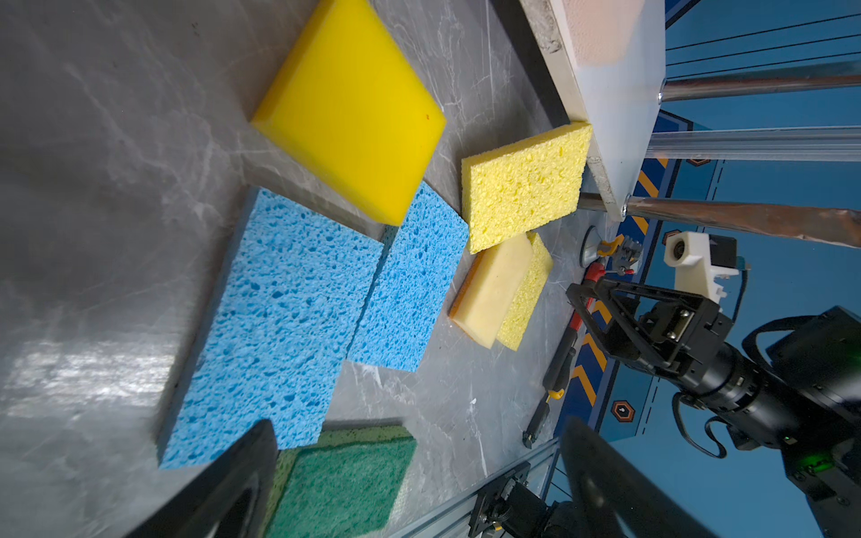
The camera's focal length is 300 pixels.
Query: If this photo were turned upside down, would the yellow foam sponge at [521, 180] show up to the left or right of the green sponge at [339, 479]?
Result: Left.
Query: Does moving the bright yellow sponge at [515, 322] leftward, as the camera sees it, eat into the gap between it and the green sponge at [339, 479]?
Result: Yes.
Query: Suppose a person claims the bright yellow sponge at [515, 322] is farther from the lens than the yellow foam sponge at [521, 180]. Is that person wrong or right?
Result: Right.
